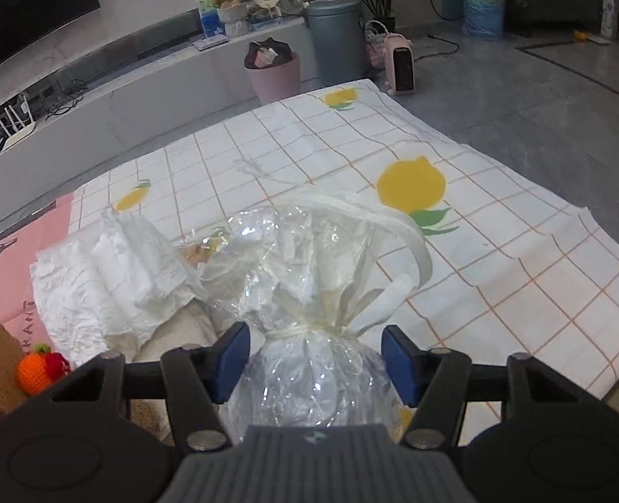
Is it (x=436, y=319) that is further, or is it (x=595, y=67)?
(x=595, y=67)

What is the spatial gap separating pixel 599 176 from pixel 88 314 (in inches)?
52.79

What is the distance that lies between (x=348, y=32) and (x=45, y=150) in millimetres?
1469

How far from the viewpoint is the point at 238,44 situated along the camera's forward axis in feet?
4.844

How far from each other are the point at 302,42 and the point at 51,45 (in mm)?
1255

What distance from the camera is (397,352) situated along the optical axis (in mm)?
106

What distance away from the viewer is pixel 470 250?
300 mm

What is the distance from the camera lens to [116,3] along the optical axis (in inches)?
51.45

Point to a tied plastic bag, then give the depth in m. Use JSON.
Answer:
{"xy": [313, 381], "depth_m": 0.111}

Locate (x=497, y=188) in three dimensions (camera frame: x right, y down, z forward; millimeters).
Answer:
(196, -66, 352)

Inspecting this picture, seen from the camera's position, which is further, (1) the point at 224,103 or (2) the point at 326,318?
(1) the point at 224,103

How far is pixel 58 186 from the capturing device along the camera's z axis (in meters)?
1.490

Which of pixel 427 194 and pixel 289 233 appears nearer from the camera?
pixel 289 233

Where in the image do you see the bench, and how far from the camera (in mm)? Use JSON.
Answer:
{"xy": [512, 252], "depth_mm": 289}

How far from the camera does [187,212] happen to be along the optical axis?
0.410 meters

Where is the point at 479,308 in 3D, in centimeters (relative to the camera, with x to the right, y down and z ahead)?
(12.9, 4.4, 26.0)

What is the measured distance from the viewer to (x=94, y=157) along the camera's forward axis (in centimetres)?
150.6

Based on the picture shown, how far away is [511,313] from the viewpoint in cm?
25.1

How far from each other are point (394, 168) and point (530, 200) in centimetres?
15.3
